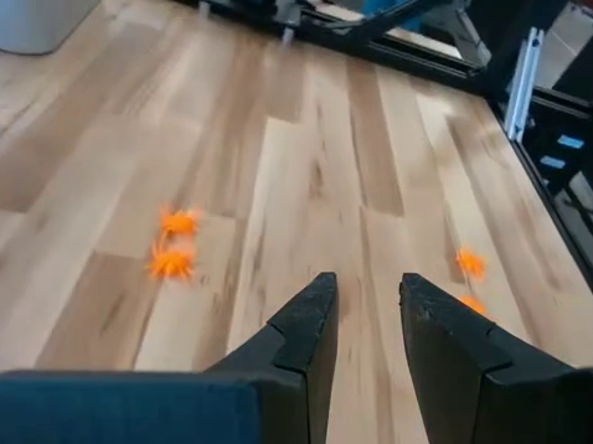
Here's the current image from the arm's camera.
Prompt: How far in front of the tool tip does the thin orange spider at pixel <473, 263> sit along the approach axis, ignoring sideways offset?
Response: Estimated 0.217 metres.

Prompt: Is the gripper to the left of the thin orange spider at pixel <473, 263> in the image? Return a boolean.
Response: True

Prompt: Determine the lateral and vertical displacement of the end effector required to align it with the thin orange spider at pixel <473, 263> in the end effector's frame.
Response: The gripper should go 0.107 metres to the right and 0.094 metres down.

